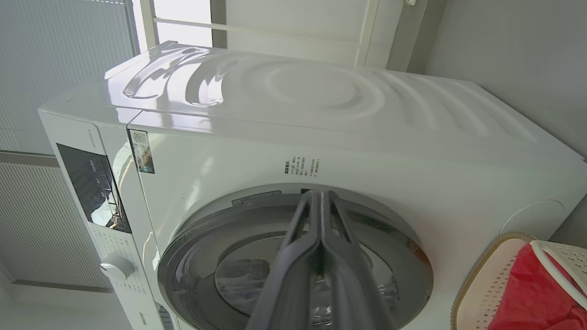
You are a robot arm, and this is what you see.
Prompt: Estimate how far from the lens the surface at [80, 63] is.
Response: approximately 57.1 inches

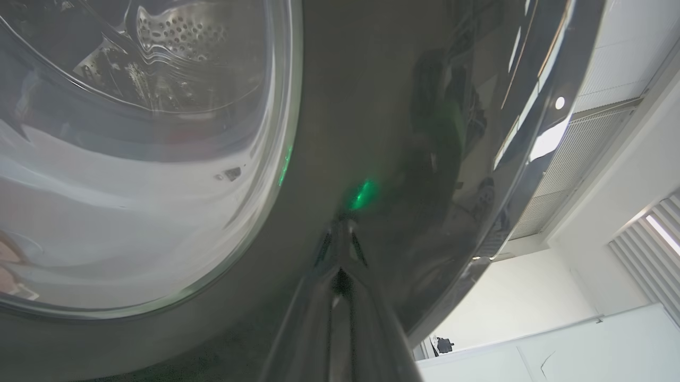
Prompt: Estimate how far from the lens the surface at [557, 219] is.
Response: approximately 92.4 inches

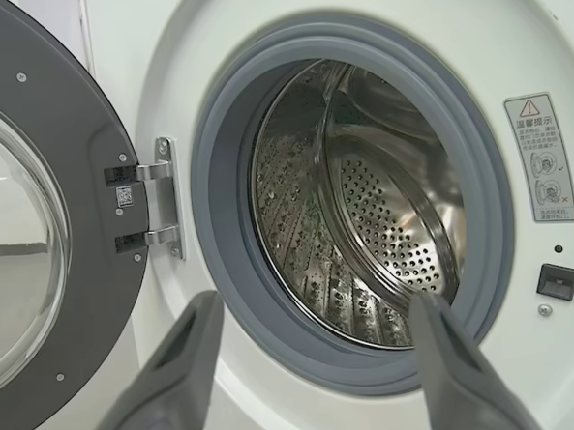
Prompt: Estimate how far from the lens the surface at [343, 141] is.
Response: approximately 28.8 inches

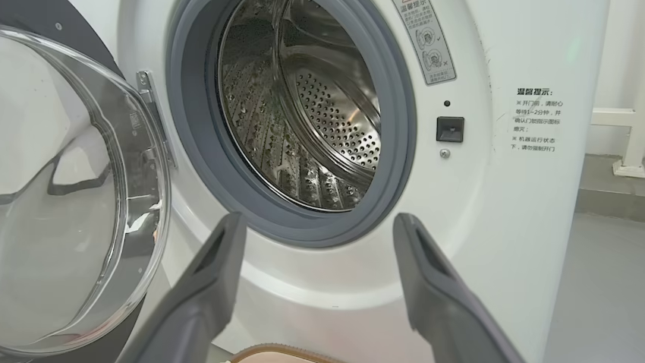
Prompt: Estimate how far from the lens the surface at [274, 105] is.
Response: approximately 28.0 inches

